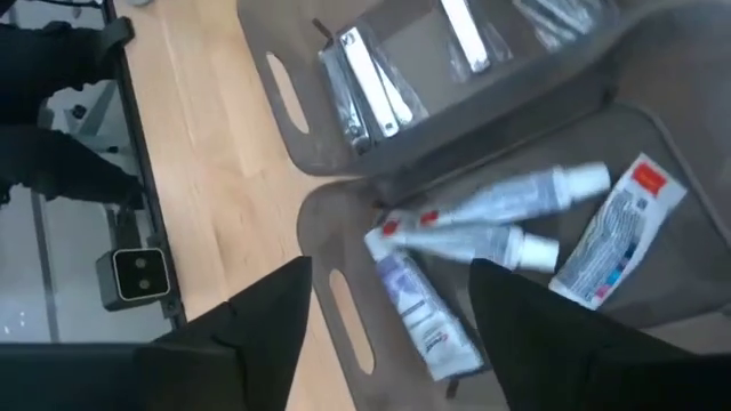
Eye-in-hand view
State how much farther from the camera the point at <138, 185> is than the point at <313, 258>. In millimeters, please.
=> Roughly 173 mm farther from the camera.
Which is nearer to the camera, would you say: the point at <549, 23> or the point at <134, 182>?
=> The point at <549, 23>, by the look of it.
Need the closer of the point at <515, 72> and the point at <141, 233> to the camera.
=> the point at <515, 72>
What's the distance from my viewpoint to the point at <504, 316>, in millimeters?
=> 83 mm or so.
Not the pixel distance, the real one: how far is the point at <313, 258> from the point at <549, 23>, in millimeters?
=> 198 mm or so.
